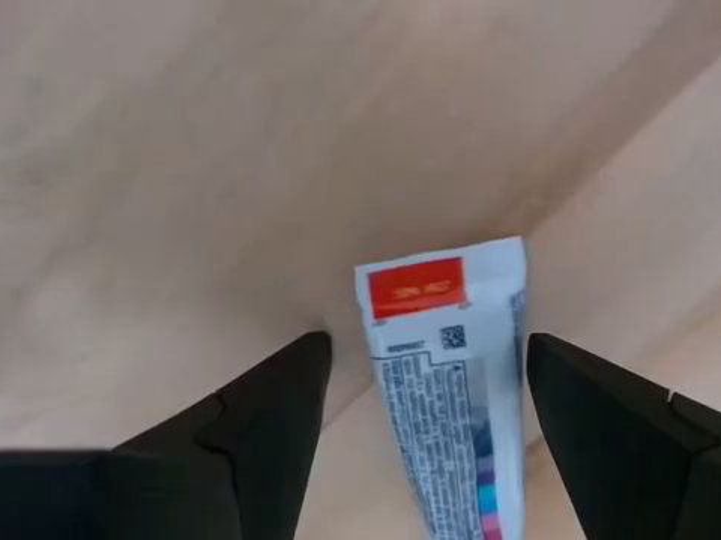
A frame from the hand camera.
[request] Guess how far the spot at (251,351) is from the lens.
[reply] 10.8 cm
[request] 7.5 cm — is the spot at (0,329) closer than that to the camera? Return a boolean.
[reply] false
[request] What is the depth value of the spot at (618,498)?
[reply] 7.1 cm
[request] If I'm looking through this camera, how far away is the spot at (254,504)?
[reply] 6.7 cm
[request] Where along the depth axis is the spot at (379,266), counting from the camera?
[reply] 9.9 cm
